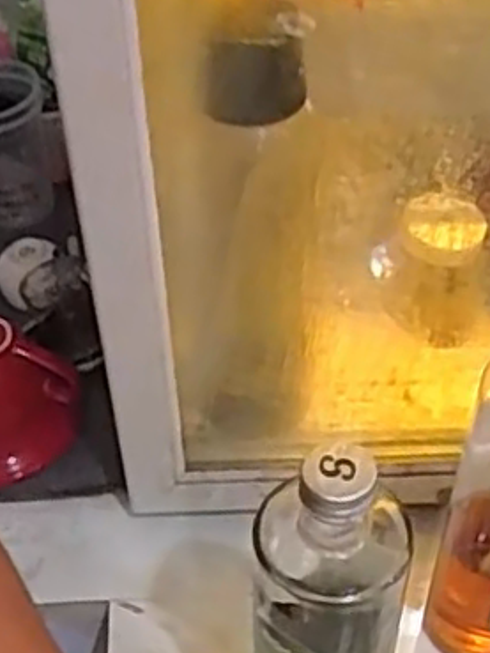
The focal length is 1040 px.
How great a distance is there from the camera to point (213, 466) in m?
0.696

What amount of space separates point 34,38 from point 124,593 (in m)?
0.525

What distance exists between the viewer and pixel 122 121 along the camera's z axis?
1.694 feet

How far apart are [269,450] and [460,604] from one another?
0.157 m

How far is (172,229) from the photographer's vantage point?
62.6cm

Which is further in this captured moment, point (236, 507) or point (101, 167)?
point (236, 507)

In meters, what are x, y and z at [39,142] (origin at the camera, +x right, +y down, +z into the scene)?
(-0.182, -0.161, 0.952)

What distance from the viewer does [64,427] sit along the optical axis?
2.554ft

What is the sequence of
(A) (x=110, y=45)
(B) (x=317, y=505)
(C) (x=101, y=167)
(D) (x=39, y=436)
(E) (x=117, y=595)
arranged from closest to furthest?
1. (B) (x=317, y=505)
2. (A) (x=110, y=45)
3. (C) (x=101, y=167)
4. (E) (x=117, y=595)
5. (D) (x=39, y=436)

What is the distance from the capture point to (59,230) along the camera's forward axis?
968 millimetres

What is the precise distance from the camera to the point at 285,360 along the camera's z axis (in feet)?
2.142

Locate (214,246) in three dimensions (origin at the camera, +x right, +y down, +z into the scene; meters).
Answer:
(-0.018, -0.046, 0.626)

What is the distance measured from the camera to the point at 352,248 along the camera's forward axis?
814 millimetres

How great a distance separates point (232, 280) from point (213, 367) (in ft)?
0.210

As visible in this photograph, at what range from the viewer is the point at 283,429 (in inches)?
26.57

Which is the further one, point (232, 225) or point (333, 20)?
point (333, 20)

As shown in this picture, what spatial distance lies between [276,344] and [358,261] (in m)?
0.190

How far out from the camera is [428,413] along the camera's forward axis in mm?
672

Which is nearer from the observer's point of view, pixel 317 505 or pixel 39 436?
pixel 317 505

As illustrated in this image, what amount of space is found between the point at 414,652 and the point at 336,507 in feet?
0.920

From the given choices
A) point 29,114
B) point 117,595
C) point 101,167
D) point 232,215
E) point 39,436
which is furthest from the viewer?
point 29,114

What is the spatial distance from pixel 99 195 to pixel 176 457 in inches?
8.03

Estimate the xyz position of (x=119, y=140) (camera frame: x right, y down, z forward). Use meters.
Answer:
(-0.061, -0.089, 0.524)
